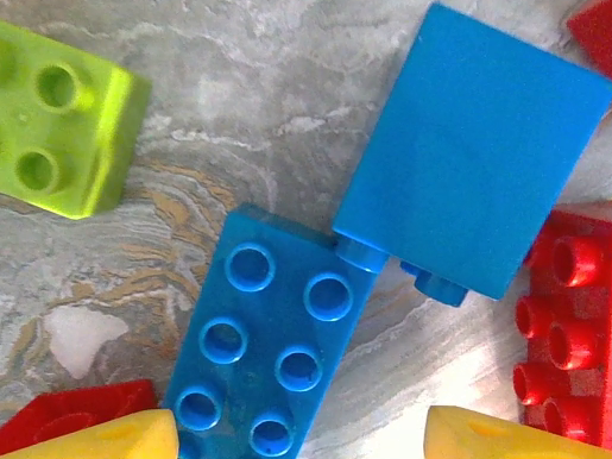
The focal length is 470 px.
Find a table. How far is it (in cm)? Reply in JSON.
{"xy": [143, 246], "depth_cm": 11.3}
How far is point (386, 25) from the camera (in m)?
0.10
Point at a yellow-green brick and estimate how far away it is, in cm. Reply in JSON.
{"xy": [24, 115], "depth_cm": 8.8}
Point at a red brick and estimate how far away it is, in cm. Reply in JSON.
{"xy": [600, 329], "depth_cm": 8.2}
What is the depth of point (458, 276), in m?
0.08
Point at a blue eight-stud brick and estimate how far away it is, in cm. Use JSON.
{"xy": [262, 365], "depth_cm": 9.6}
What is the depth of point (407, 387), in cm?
11.7
